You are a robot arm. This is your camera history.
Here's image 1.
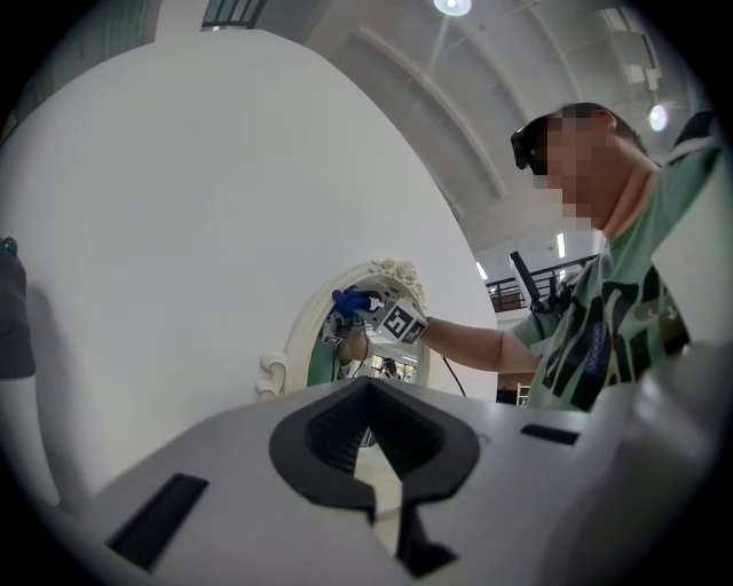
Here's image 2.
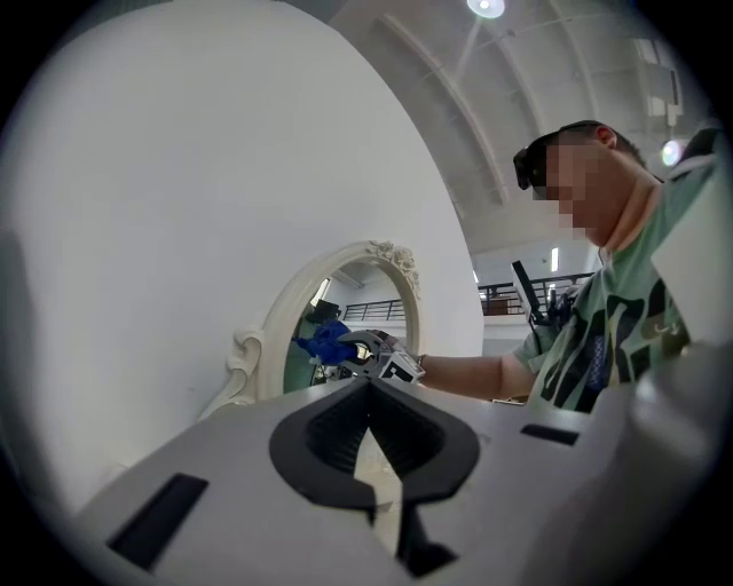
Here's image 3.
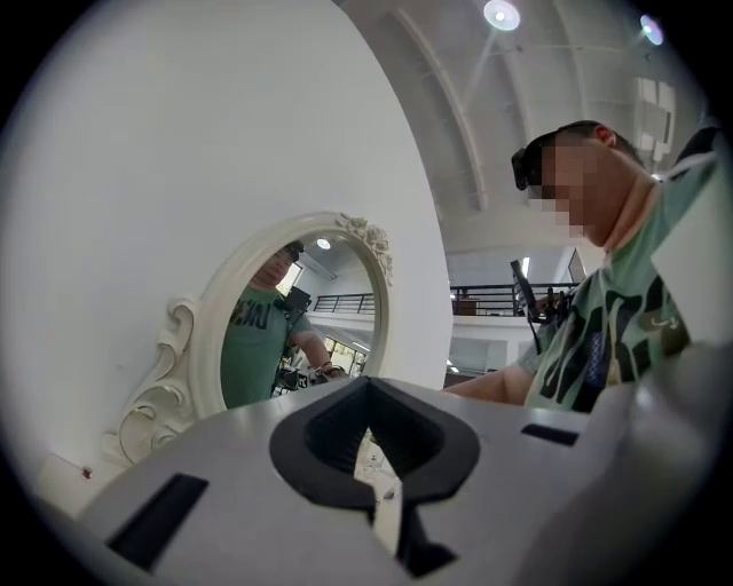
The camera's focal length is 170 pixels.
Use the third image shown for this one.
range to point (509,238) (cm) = 445.8
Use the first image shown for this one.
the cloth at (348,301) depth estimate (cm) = 43.0
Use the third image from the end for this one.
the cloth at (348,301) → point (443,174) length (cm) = 555.7
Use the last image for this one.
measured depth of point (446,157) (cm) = 377.0
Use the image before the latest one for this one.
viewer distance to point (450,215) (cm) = 129.0
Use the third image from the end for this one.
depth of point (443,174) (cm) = 417.9
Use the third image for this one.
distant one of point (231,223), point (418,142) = point (418,142)
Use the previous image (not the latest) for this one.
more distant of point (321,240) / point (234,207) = point (321,240)
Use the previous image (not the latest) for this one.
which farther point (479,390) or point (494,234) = point (494,234)
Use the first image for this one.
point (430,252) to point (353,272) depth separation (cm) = 41.7
